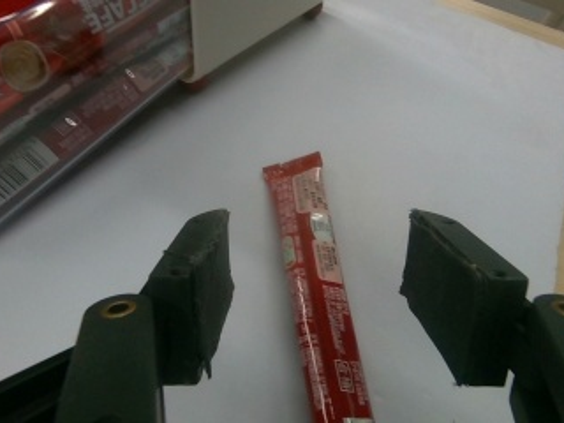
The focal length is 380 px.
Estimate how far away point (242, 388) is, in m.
0.121
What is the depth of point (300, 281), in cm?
13.1
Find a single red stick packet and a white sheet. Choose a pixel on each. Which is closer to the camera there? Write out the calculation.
Single red stick packet: at (316, 291), depth: about 12.8 cm
White sheet: at (459, 106), depth: about 23.2 cm
Compare the depths: 12.8 < 23.2
Closer: single red stick packet
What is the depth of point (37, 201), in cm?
15.2
